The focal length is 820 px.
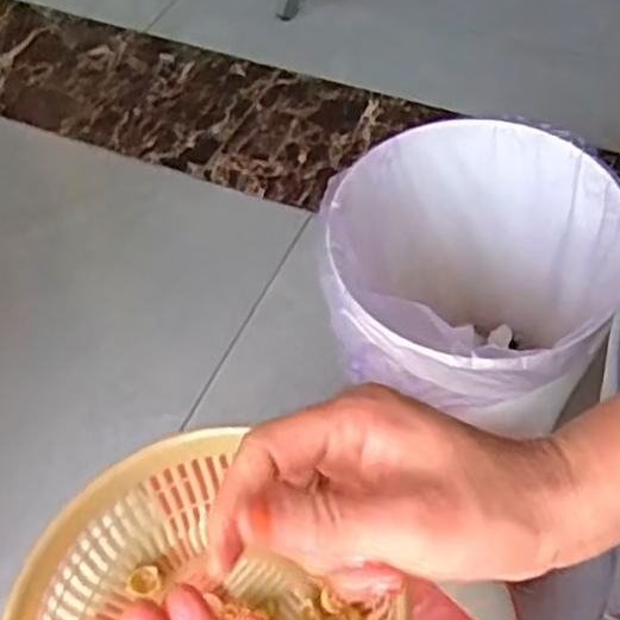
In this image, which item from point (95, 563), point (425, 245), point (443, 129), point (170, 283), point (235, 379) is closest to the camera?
point (95, 563)

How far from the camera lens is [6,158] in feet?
3.671

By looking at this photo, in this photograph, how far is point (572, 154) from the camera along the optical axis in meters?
0.661

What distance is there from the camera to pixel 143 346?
0.963 meters

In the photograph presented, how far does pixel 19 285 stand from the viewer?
100.9cm

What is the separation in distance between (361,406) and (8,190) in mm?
903

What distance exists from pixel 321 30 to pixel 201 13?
191 mm

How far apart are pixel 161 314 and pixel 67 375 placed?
12.3cm

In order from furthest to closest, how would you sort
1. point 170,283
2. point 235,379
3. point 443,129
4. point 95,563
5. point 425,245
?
point 170,283 → point 235,379 → point 425,245 → point 443,129 → point 95,563

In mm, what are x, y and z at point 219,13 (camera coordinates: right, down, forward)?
(-143, -472, 1271)

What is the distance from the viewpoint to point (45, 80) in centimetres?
117.3

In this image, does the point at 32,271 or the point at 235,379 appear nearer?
the point at 235,379

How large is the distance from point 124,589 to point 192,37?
3.104 feet

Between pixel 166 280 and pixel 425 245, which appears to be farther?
pixel 166 280

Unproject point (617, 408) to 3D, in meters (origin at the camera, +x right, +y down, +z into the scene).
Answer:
(0.119, 0.037, 0.318)

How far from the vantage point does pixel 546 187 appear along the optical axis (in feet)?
2.283

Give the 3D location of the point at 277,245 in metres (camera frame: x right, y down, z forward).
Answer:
(-0.037, -0.083, 1.015)

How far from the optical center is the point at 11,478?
874mm

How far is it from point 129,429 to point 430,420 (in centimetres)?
62.5

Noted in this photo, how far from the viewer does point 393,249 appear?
765mm

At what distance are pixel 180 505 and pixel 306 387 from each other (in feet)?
1.134

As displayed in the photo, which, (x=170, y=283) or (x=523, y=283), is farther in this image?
(x=170, y=283)

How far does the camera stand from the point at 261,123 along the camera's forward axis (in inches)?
44.76
